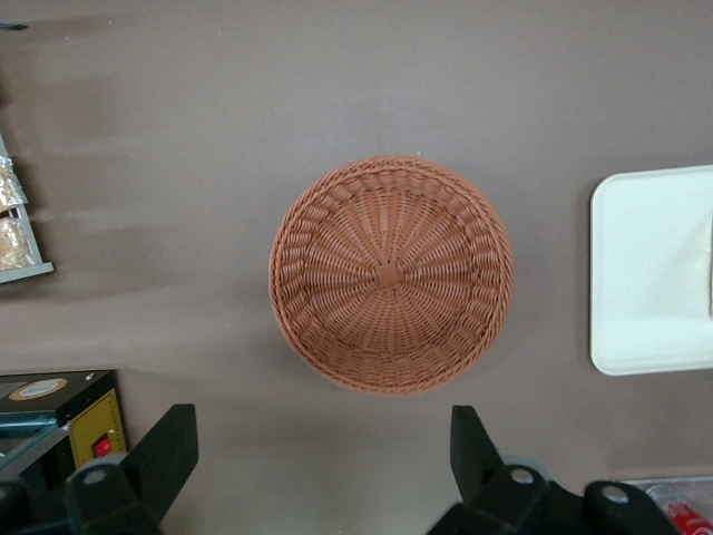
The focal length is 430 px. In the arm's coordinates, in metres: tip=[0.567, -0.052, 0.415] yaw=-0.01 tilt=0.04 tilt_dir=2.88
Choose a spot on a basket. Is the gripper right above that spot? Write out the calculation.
Basket: pixel (390, 273)
Where the gripper would land: (361, 265)
Error right in the picture: about 0.037 m
Error up in the picture: about -0.010 m
Picture right, in the arm's axes = (cos(yaw), sin(yaw)) = (cos(-0.01), sin(-0.01)) = (1.000, -0.010)
Picture up, in the arm's axes = (-sin(yaw), cos(yaw)) = (0.010, 1.000)
Move = error right * picture right + error up * picture up = 0.037 * (1.000, -0.010) + (-0.010) * (0.010, 1.000) = (0.037, -0.010) m
Goal = tip + move = (0.567, -0.052) + (0.037, -0.010) = (0.604, -0.062) m
Length of the move = sqrt(0.037^2 + (-0.010)^2) = 0.038 m
Lined up (within 0.02 m)? 0.038 >= 0.02, so no
